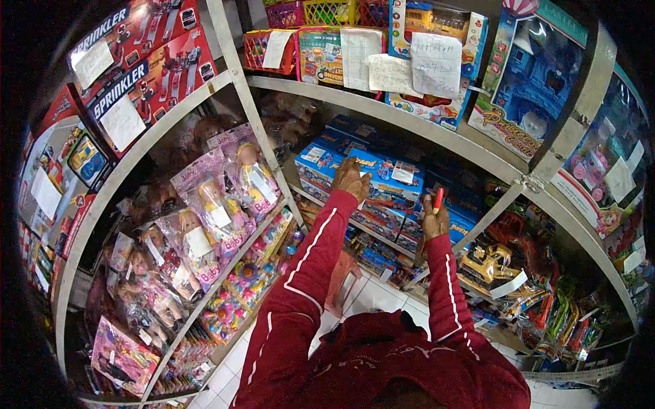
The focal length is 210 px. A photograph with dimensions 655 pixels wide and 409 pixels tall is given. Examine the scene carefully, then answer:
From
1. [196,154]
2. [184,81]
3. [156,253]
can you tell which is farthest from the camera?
[196,154]

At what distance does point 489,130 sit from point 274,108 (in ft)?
3.506

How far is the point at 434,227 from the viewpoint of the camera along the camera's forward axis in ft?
1.306

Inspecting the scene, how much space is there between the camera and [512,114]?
0.882 ft

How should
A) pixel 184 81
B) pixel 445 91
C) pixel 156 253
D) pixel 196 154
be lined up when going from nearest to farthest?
1. pixel 445 91
2. pixel 184 81
3. pixel 156 253
4. pixel 196 154

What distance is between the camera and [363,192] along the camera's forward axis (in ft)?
1.440

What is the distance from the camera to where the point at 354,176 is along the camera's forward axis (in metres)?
0.437

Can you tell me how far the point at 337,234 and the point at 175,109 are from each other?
1.478 feet

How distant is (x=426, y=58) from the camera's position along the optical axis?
22.8cm

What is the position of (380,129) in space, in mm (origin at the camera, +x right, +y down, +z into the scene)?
(163, -328, 780)

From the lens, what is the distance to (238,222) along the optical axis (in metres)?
0.744

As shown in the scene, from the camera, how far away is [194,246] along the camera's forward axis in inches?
25.37

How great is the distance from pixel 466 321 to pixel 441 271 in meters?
0.121

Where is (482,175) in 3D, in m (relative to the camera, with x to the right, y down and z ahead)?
(0.528, -0.135, 0.634)

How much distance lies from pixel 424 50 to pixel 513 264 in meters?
0.732

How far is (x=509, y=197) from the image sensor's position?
294mm

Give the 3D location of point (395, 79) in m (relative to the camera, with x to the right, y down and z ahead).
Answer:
(0.094, -0.222, 0.292)

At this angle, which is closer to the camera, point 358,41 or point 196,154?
point 358,41

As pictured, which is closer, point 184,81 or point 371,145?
point 184,81

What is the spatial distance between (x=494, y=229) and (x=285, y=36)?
861mm

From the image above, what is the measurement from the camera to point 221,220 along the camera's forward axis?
707mm

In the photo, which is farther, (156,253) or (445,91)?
(156,253)

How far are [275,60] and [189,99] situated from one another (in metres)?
0.211
